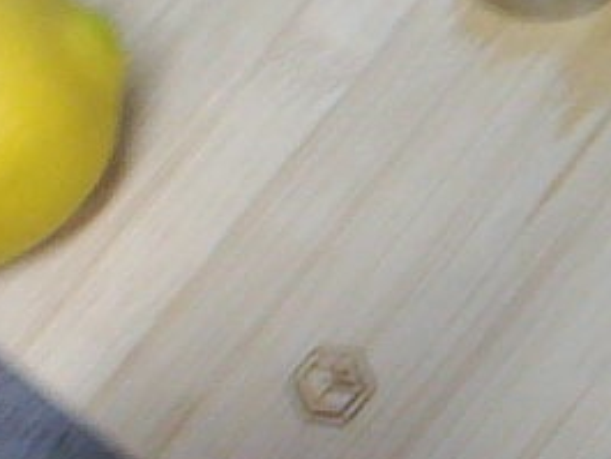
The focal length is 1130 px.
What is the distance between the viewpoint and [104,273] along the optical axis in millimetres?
255

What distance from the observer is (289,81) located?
0.874ft

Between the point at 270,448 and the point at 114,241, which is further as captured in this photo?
the point at 114,241

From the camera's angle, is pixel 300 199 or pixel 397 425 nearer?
pixel 397 425

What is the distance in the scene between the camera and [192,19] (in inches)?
10.85

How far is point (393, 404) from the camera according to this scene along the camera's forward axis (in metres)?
0.237

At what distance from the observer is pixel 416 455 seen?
0.233 metres

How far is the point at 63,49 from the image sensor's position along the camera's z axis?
21.8 centimetres

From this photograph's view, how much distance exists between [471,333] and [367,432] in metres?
0.030

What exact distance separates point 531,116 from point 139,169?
0.089 meters

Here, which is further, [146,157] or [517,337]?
[146,157]

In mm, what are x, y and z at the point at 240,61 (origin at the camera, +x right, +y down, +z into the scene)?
(-15, -40, 270)

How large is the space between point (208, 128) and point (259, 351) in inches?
2.18

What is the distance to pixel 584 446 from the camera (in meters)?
0.230

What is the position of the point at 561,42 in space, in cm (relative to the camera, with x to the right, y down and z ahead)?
(5.6, -4.1, 26.1)

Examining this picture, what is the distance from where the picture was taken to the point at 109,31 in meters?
0.232

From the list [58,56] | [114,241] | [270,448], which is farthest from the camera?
[114,241]

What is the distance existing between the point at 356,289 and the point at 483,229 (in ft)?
0.098

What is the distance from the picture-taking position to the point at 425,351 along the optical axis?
0.240 meters

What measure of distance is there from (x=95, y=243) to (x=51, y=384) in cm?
3.4

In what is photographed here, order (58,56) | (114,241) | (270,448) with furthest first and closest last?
(114,241) > (270,448) > (58,56)

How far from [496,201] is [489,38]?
1.56 inches

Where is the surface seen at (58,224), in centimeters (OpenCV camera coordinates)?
(-5.3, -0.1, 23.9)
